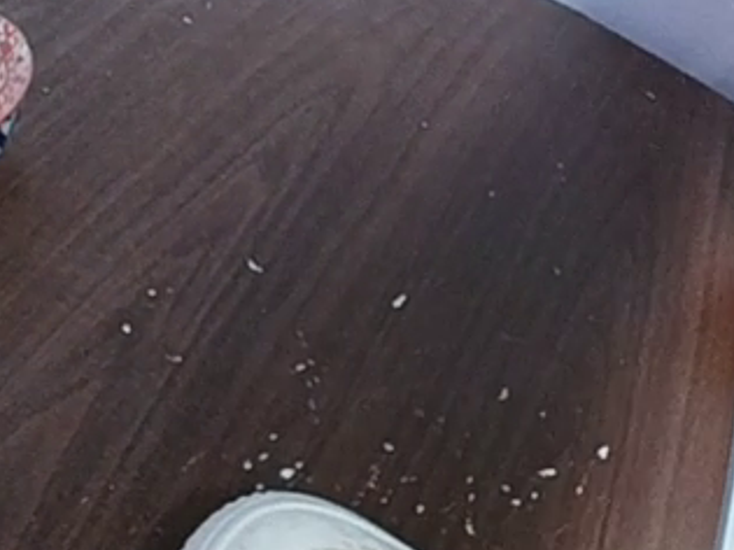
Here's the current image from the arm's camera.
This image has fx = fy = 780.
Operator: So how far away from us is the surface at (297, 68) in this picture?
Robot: roughly 0.458 m
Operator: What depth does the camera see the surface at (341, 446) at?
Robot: roughly 0.310 m
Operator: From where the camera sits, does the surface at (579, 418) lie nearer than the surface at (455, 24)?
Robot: yes
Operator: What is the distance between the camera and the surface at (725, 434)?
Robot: roughly 0.366 m
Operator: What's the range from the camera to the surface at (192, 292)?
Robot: roughly 0.339 m
